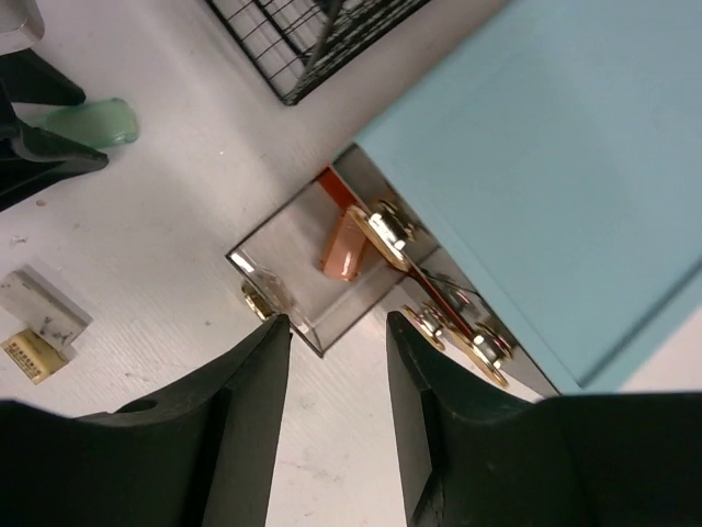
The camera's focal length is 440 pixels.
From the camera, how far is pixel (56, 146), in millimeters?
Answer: Around 213 millimeters.
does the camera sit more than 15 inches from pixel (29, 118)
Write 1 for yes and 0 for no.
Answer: 0
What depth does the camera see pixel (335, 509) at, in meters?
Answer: 0.331 meters or so.
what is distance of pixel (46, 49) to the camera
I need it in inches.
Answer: Estimated at 10.5 inches.
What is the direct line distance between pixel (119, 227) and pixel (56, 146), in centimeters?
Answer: Just about 7.9 centimeters.
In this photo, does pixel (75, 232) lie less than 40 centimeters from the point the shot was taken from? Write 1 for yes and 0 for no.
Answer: 1
